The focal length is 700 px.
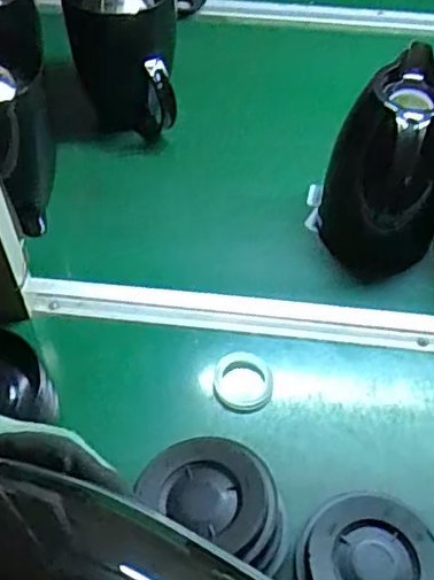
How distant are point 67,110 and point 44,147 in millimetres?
134

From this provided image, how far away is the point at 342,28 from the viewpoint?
95.6cm

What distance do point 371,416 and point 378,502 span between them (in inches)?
3.76

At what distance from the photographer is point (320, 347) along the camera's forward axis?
2.260 feet

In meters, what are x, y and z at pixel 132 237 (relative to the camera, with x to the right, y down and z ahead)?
(-0.094, -0.059, 0.780)

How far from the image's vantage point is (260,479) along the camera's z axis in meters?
0.56

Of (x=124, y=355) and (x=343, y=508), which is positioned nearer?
(x=343, y=508)

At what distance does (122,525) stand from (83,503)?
0.02 meters

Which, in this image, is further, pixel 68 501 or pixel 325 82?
pixel 325 82

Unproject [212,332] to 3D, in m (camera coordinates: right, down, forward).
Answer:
(-0.004, 0.042, 0.699)

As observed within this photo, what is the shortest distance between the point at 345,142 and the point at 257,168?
164mm

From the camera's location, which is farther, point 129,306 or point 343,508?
point 129,306

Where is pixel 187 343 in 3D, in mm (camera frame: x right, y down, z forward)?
(-29, 53, 689)

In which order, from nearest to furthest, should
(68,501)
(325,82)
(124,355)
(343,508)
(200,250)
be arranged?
(68,501), (343,508), (124,355), (200,250), (325,82)

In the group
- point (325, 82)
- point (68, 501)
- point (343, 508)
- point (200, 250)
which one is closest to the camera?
point (68, 501)

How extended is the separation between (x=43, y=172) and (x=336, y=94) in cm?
37.5

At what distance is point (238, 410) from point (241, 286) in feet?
0.46

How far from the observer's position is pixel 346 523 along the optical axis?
0.57 meters

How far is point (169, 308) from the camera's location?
71.8 cm

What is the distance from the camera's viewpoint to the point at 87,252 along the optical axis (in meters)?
0.77

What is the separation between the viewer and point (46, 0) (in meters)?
1.00

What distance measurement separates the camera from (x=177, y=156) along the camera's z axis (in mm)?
851

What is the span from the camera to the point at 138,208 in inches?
31.69
